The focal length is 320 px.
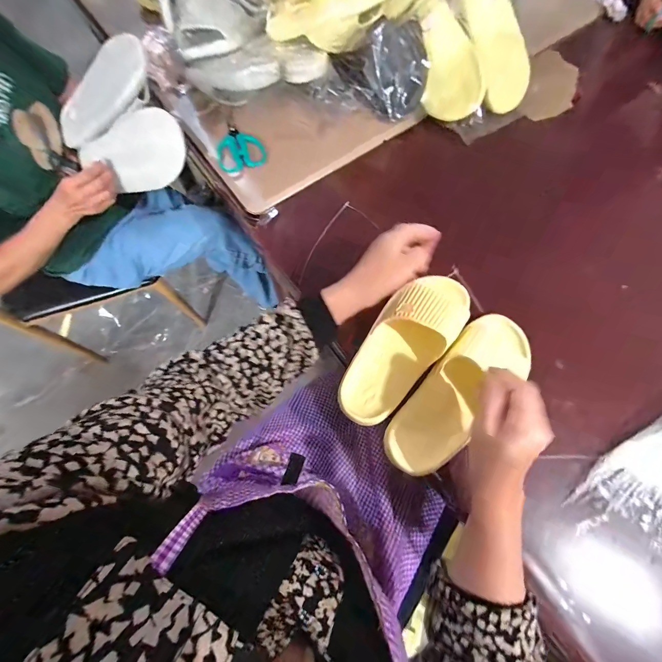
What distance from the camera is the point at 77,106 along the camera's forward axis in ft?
1.905

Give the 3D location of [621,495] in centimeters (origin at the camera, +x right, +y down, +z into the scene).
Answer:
(35.6, 20.1, 39.3)

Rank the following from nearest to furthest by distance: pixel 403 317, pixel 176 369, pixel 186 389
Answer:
pixel 186 389 → pixel 176 369 → pixel 403 317

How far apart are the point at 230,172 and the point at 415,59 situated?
381mm

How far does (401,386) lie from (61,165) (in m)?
0.799

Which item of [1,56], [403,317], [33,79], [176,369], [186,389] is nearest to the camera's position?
[186,389]

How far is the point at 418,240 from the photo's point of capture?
15.34 inches

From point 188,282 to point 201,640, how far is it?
1432mm

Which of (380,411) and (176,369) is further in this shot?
(380,411)

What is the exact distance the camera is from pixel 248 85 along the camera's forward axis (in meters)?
0.500

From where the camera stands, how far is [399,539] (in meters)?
0.533

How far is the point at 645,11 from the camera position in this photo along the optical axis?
2.154 feet

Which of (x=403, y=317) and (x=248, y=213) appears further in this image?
(x=248, y=213)

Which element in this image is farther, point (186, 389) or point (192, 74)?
point (192, 74)

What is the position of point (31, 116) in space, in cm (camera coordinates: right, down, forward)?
(-54.9, -39.3, 58.8)

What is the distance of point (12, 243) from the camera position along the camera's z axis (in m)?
0.589

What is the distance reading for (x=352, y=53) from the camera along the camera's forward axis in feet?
1.837

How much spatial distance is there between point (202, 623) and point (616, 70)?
1.233 meters

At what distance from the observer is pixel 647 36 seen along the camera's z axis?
2.330 ft

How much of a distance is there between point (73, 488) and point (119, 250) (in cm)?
77.5

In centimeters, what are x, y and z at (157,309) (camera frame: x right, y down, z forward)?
(-70.6, -8.8, 130.2)

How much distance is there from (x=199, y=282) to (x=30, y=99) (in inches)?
34.02

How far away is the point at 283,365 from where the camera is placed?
36.9 cm
